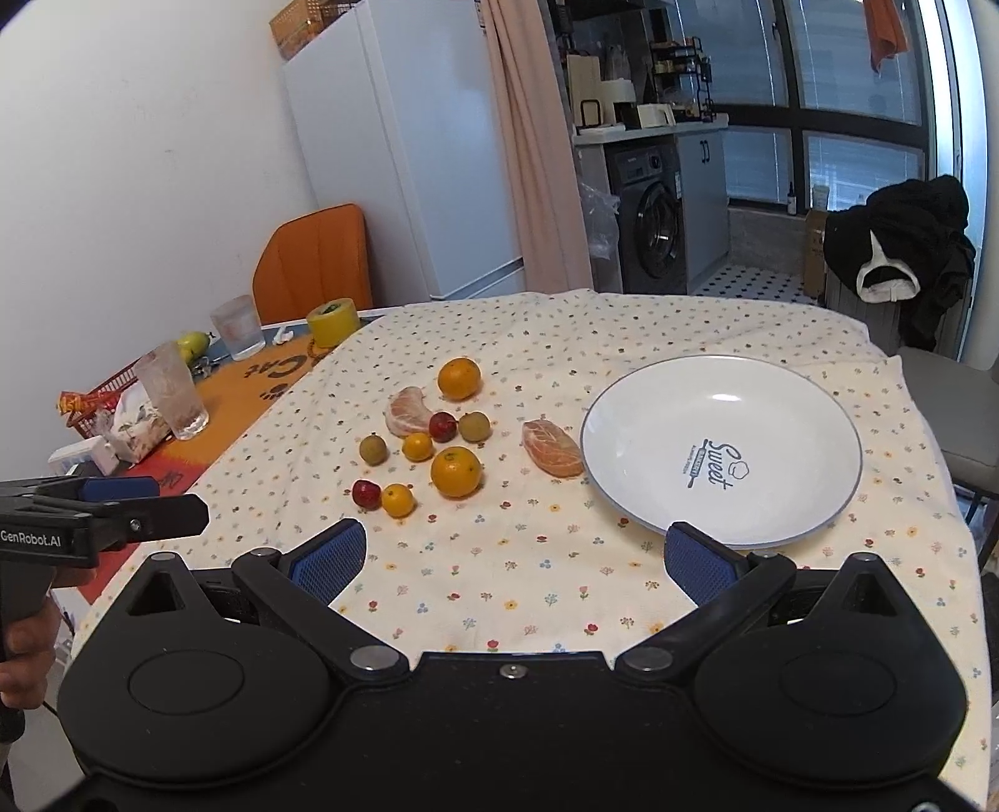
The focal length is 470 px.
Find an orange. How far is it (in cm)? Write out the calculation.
Position in the image: (456, 472)
Edges: (441, 451), (471, 492)
Apparent size = sqrt((471 - 441)^2 + (492 - 451)^2) = 51 px
Real size ≈ 3.9 cm
Depth = focal length * real size / apparent size = 470 * 3.9 / 51 = 35.9 cm
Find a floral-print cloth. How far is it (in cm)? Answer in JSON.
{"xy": [529, 565], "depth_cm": 28.7}
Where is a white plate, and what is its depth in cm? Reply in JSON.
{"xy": [740, 449], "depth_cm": 33.2}
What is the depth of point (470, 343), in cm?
57.8
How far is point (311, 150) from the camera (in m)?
1.187
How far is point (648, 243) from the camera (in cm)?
182.3
